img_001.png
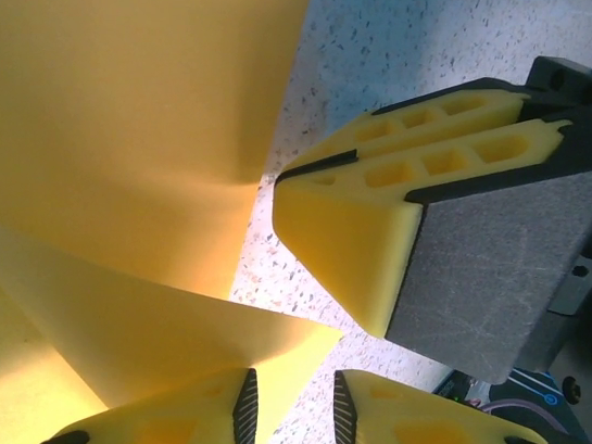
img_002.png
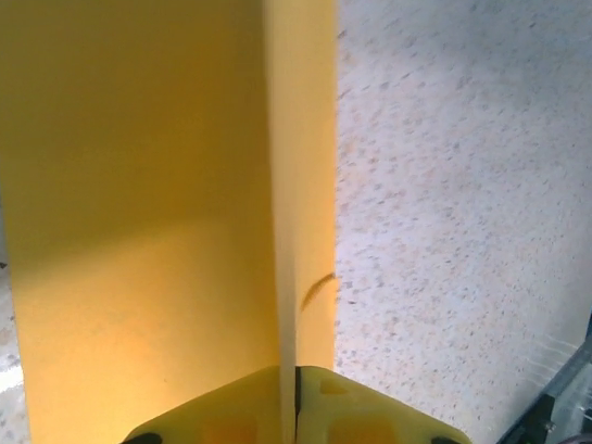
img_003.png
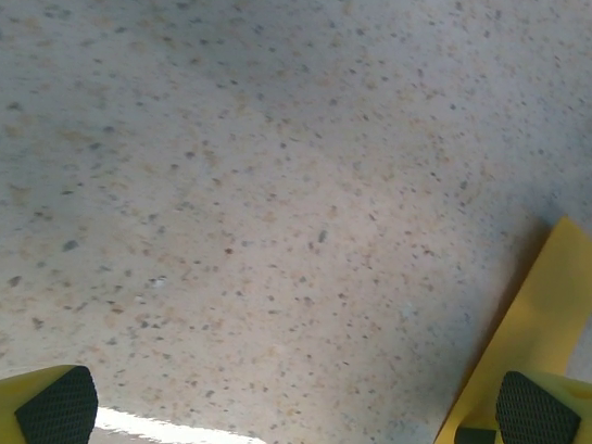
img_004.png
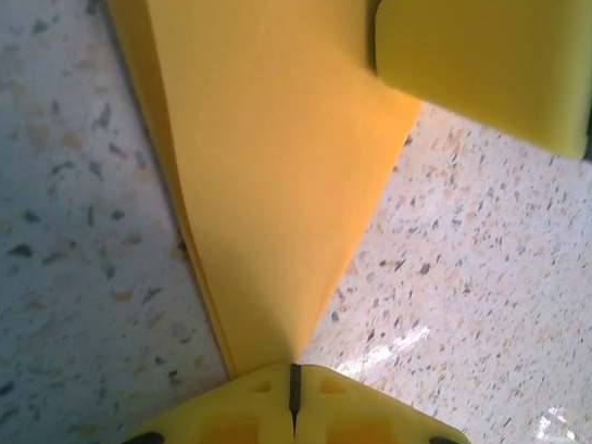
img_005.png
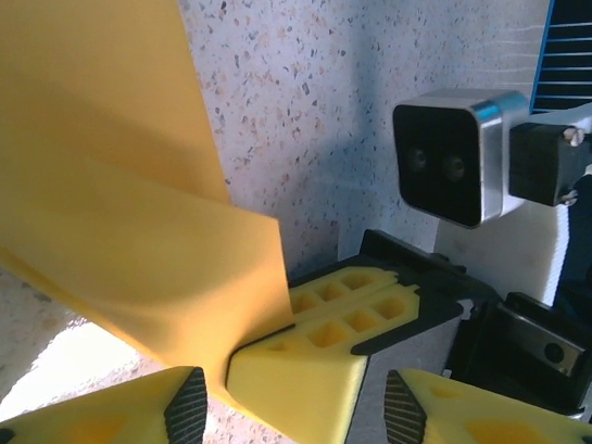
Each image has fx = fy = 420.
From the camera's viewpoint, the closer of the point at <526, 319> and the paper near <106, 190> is the paper near <106, 190>.
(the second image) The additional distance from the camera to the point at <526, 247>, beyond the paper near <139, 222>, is 0.22 m.
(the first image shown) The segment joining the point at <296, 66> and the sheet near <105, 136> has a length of 0.06 m.
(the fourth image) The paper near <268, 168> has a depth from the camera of 0.07 m.
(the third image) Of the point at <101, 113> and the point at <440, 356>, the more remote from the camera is the point at <440, 356>.
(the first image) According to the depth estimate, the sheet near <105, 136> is 0.09 m from the camera.
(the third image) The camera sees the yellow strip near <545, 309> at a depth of 0.26 m.
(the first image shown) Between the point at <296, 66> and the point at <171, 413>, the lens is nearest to the point at <171, 413>.
